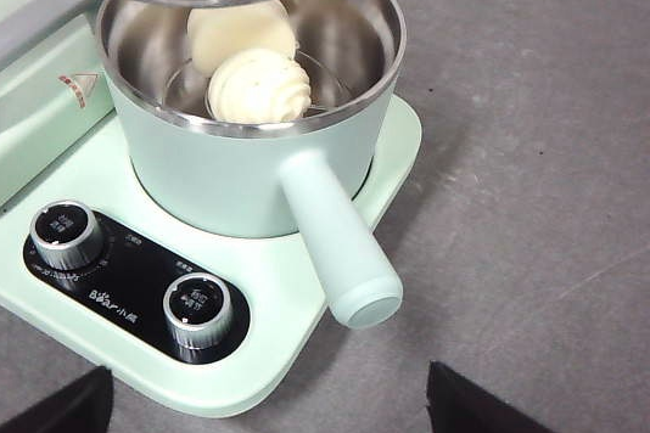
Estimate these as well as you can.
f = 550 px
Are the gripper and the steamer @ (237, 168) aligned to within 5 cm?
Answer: Yes.
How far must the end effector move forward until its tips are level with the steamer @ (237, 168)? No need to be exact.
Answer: 15 cm.
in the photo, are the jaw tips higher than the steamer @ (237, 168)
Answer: No.
